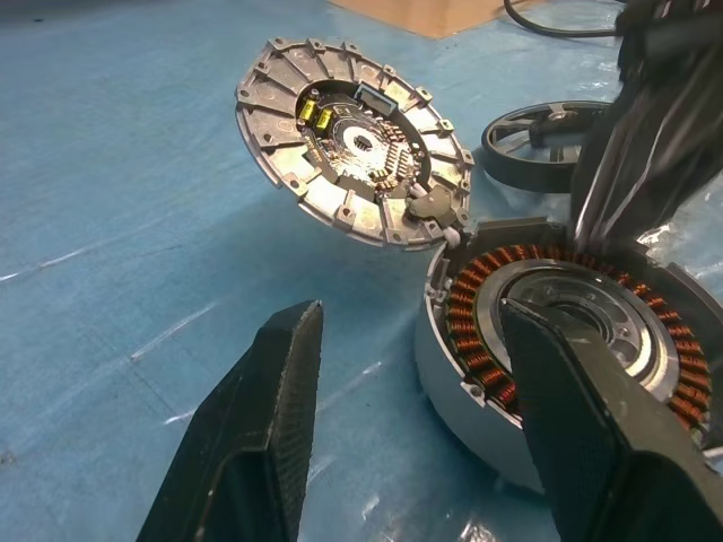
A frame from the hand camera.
Question: Now find how far the spot at pixel [73, 472] is from the spoked rotor seen at [555, 128]. Report lengths in centimeters.
Answer: 24.0 cm.

Question: Is the spot at pixel [210, 335] more than 7 cm from where the picture was taken? Answer yes or no.
Answer: Yes.

Question: What's the depth of the spoked rotor seen at [555, 128] in this frame in centimeters?
Answer: 22.3 cm.

